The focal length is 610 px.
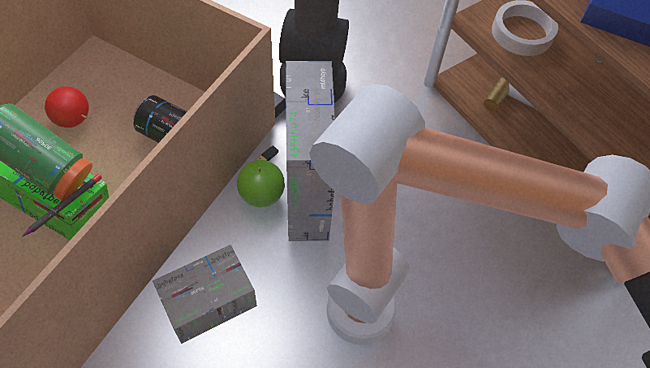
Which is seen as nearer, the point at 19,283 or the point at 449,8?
the point at 19,283

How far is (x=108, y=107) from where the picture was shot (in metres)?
1.04

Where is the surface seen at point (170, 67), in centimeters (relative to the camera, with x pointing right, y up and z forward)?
(-26.9, 20.2, 106.8)

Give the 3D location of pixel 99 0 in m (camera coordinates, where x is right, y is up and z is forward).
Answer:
(-0.376, 0.306, 1.023)

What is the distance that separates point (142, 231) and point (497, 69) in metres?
0.57

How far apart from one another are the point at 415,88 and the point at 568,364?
519 mm

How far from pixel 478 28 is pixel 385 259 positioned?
1.513ft

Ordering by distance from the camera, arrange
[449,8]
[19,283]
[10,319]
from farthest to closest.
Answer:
1. [449,8]
2. [19,283]
3. [10,319]

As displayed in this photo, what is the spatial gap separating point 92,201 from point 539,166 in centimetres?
61.6

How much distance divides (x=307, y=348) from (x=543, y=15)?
62.1 cm

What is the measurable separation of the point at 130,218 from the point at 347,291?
11.02 inches

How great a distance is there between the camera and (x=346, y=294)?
740 millimetres

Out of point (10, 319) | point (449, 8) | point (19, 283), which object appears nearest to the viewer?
point (10, 319)

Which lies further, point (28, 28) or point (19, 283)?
point (28, 28)

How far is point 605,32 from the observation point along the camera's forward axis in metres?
0.76

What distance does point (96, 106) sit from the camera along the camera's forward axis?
104.2 centimetres

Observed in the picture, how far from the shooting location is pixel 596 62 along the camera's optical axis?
930 mm

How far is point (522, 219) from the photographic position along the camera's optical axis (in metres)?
0.96

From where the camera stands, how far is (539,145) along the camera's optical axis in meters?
1.02

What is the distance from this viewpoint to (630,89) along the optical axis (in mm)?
904

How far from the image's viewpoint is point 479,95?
3.525 ft

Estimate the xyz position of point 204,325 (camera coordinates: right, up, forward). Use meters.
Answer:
(-0.162, -0.191, 0.828)
